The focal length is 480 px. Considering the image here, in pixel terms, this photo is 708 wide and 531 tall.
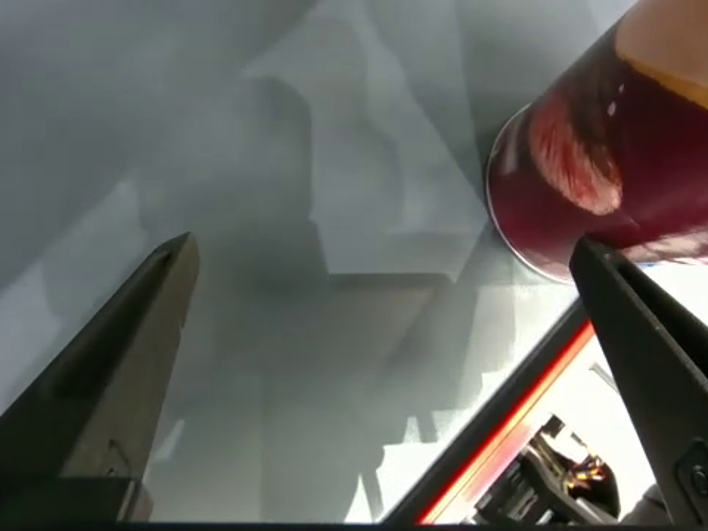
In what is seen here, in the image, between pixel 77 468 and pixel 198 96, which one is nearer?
pixel 77 468

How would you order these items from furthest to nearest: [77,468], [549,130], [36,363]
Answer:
[36,363] > [549,130] > [77,468]

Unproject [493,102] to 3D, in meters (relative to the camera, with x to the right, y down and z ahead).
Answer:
(0.051, -0.059, 0.175)

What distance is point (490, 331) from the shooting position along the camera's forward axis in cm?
16.6

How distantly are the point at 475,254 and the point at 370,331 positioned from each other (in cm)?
4.6

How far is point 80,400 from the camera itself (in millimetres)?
77

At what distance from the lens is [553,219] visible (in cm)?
13.7

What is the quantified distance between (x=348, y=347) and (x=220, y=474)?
5.8cm

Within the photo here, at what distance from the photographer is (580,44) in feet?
0.580

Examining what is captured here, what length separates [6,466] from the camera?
6.6 cm

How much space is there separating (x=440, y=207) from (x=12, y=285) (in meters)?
0.148

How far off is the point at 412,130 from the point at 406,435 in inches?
4.18

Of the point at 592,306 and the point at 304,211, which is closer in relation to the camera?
the point at 592,306

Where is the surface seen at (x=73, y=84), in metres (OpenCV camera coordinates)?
(-0.099, -0.064, 0.168)

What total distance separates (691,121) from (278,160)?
121mm

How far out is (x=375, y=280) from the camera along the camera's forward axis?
0.166 metres

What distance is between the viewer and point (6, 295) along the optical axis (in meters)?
0.158

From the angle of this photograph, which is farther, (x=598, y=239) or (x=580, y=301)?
(x=580, y=301)

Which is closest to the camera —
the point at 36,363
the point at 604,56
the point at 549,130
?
the point at 604,56

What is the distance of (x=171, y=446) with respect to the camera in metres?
0.155

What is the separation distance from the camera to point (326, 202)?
0.553 ft

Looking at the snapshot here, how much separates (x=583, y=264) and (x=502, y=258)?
0.158 feet

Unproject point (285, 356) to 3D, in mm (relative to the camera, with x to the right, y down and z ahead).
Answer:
(-23, 30, 161)
